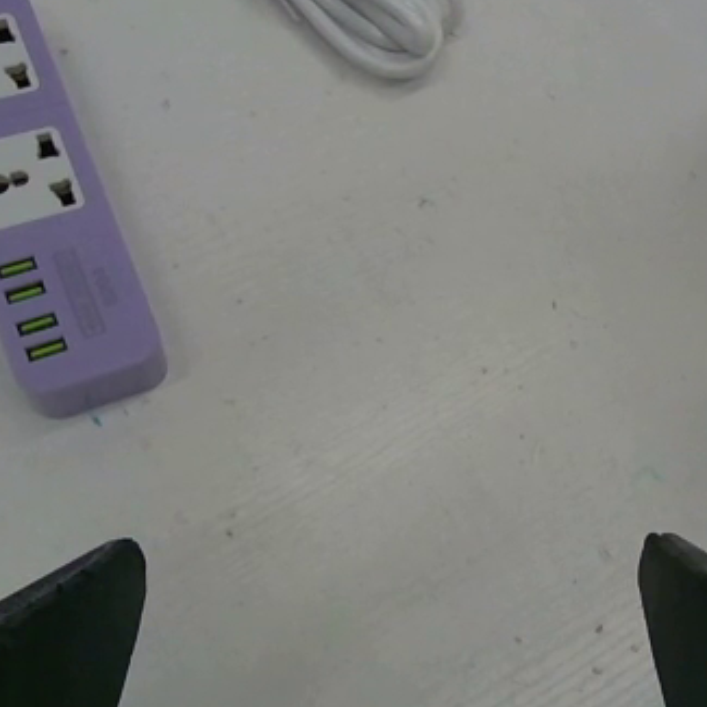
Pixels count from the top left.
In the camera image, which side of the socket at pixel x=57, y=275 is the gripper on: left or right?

right

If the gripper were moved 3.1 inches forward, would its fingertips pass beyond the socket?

No.

